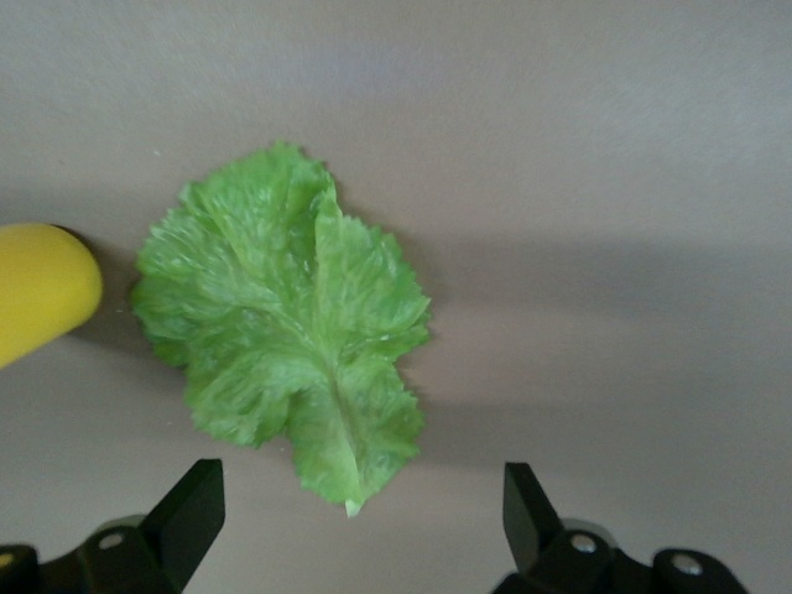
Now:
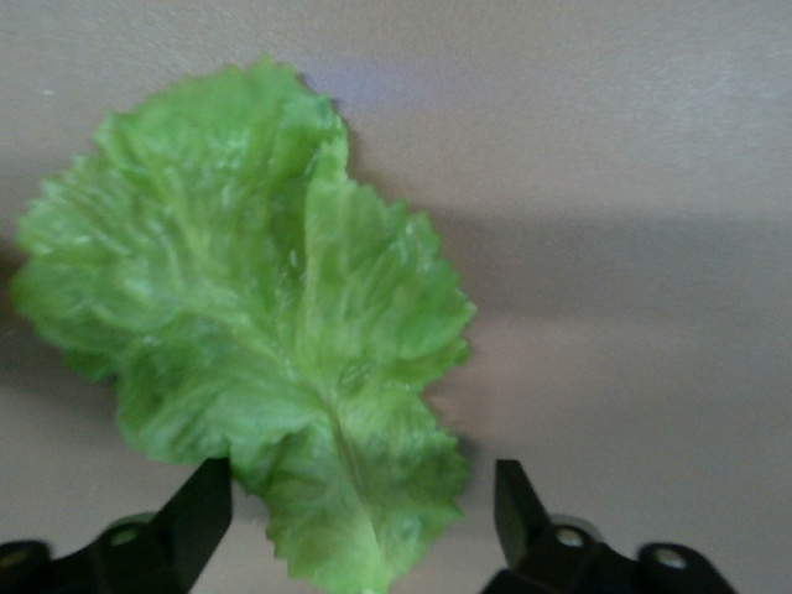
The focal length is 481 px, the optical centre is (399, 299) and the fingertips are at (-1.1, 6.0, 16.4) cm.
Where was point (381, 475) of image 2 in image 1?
[363, 421]
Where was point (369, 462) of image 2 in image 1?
[355, 411]
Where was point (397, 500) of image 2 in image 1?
[374, 439]
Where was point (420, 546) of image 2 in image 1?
[388, 472]
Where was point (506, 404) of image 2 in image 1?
[454, 373]
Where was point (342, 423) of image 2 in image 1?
[338, 383]
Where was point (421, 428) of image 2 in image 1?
[393, 390]
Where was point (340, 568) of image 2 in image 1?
[333, 484]
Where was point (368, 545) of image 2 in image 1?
[351, 469]
